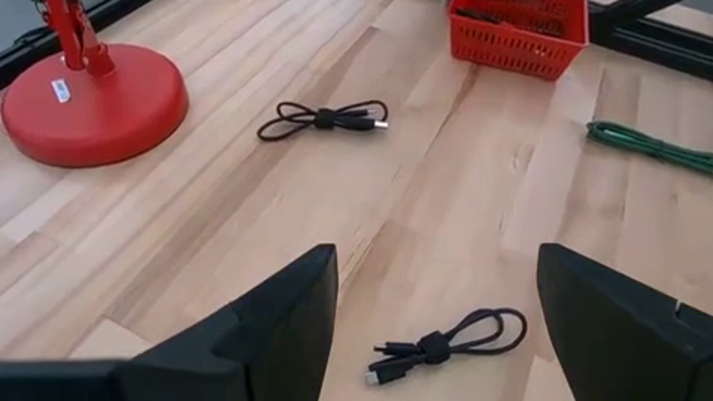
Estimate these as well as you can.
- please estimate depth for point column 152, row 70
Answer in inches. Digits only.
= 18.5
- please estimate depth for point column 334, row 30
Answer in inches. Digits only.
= 22.6
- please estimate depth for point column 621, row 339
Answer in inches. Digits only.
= 2.8
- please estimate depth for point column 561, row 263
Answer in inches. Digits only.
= 3.6
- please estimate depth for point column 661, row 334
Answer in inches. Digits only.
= 2.5
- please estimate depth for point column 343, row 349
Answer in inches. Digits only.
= 13.0
